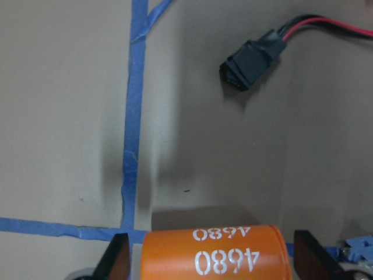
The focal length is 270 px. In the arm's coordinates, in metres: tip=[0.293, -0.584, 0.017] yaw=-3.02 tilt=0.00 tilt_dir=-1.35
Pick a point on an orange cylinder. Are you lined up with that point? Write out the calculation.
Orange cylinder: at (212, 245)
Where the gripper would land: (209, 238)
Error right in the image ~ 0.002 m
Error up in the image ~ 0.001 m
Image right, in the arm's axes = (cos(yaw), sin(yaw)) = (cos(-3.02), sin(-3.02)) = (-0.993, -0.121)
Image up, in the arm's axes = (-sin(yaw), cos(yaw)) = (0.121, -0.993)
Move = error right * image right + error up * image up = 0.002 * (-0.993, -0.121) + 0.001 * (0.121, -0.993) = (-0.002, -0.001) m
Target = tip + move = (0.293, -0.584) + (-0.002, -0.001) = (0.291, -0.585) m
Distance to move = sqrt((-0.002)**2 + (-0.001)**2) = 0.002 m
Lined up (within 0.02 m)? 0.002 < 0.02, so yes
